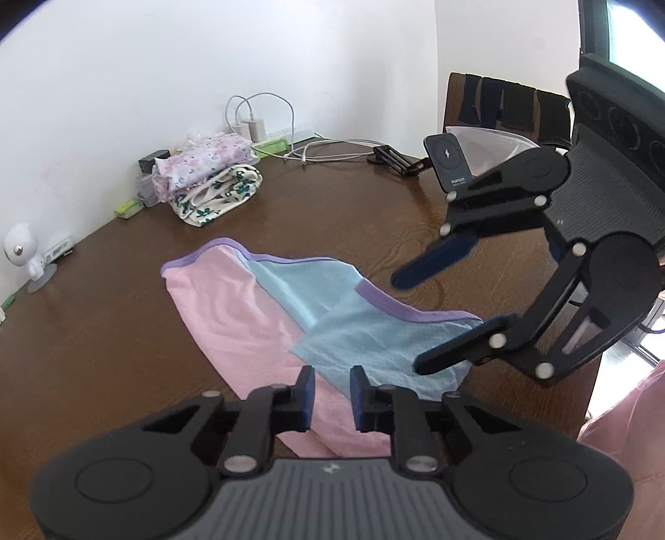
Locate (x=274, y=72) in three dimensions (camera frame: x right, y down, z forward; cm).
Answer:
(-14.7, -57.5, 61.5)

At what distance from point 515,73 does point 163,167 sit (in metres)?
1.223

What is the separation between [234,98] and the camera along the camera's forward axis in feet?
1.942

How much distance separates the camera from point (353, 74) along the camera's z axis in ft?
2.516

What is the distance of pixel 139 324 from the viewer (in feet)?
0.970

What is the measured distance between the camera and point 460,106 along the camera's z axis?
770 millimetres

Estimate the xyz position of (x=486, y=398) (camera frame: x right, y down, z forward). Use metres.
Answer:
(0.116, 0.074, 0.206)

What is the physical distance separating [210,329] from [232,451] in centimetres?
22.7

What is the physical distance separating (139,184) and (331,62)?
62.0cm

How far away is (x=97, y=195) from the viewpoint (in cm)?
48.9

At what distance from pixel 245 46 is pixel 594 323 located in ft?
2.660

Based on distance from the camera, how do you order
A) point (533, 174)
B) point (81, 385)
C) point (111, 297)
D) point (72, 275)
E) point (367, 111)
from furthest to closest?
point (367, 111)
point (72, 275)
point (111, 297)
point (81, 385)
point (533, 174)

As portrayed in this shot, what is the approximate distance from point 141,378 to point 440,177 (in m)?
0.431

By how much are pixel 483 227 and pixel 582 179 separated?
0.071 meters

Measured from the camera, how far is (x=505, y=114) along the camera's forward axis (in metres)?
0.688

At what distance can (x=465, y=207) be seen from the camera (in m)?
0.178

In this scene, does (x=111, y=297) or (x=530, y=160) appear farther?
(x=111, y=297)

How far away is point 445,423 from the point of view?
9.1 cm

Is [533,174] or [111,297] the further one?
[111,297]

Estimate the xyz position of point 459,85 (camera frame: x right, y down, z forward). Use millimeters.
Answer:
(401, -682, 742)

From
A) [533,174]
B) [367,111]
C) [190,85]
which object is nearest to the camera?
[533,174]

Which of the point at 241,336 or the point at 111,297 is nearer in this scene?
the point at 241,336

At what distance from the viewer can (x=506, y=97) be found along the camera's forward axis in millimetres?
664
